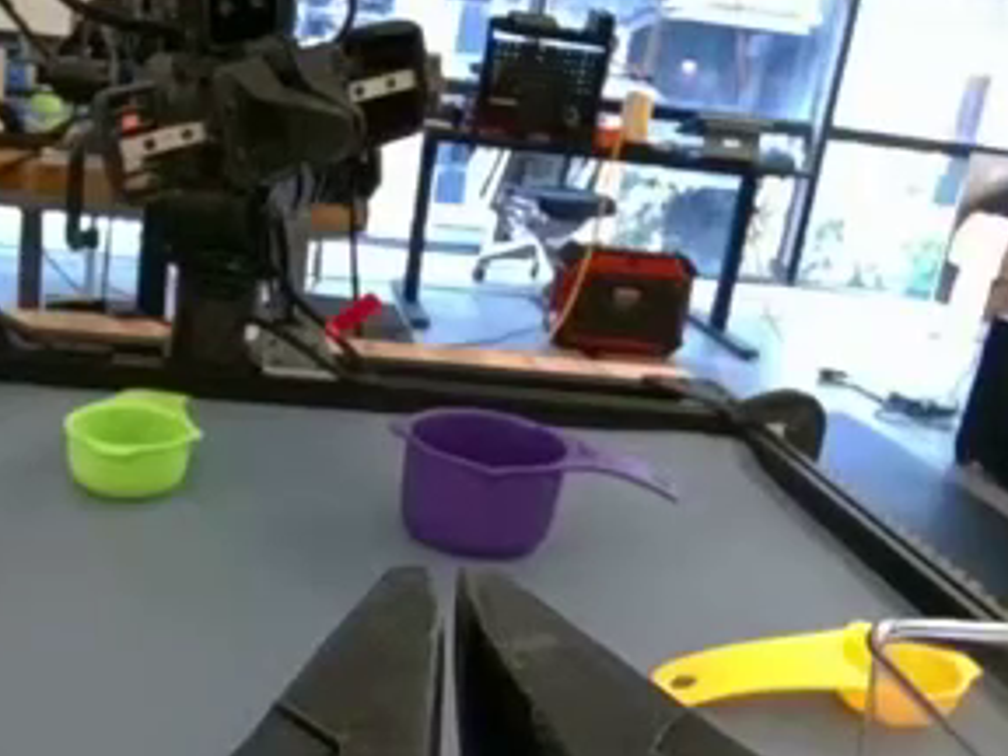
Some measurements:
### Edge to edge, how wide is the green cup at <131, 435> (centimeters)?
6.3 centimeters

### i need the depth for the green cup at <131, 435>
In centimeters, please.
60.6 centimeters

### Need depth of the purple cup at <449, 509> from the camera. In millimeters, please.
559 millimeters

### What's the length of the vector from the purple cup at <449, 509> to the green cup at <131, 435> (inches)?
6.9 inches

